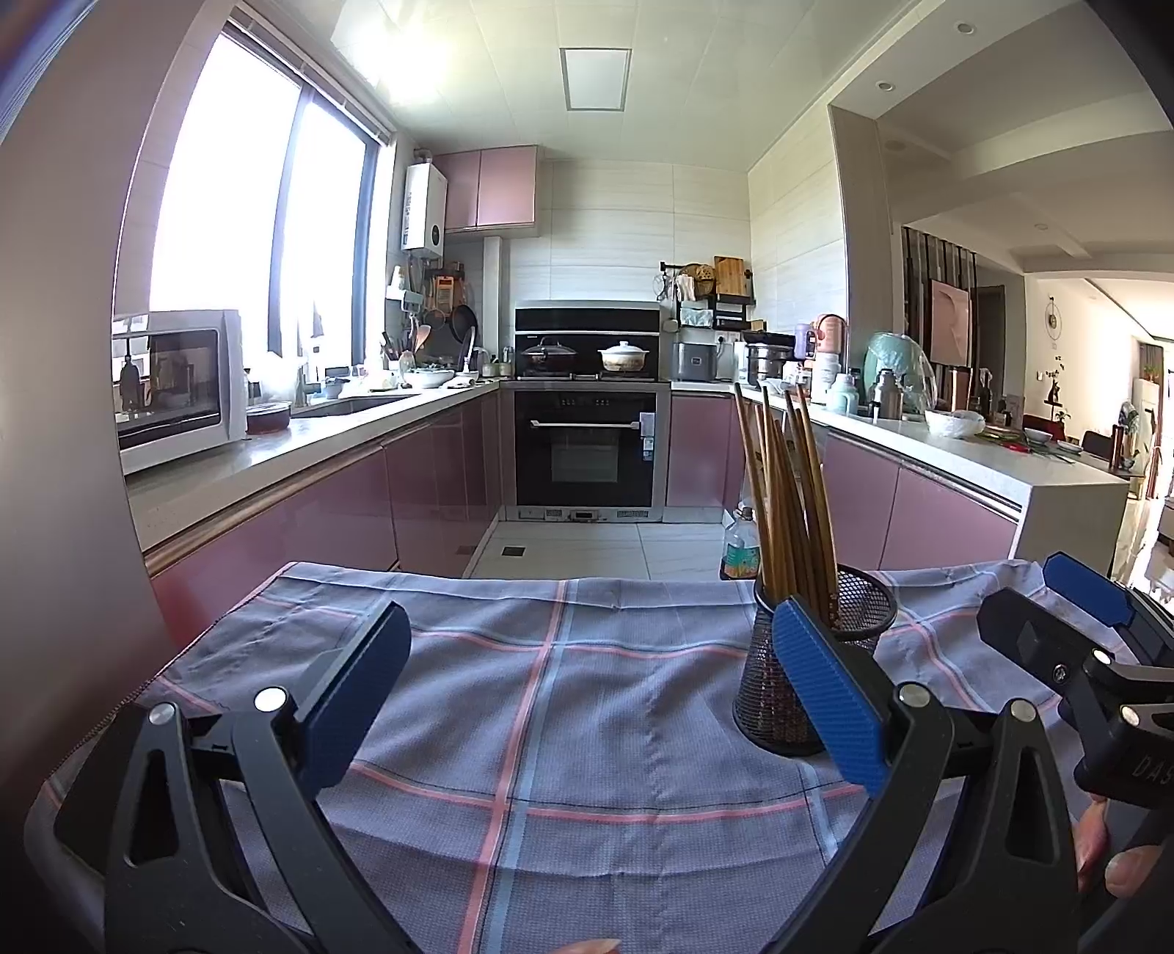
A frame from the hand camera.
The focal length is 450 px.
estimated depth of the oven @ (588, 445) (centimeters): 243
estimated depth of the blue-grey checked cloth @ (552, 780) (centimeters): 21
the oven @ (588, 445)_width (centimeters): 83
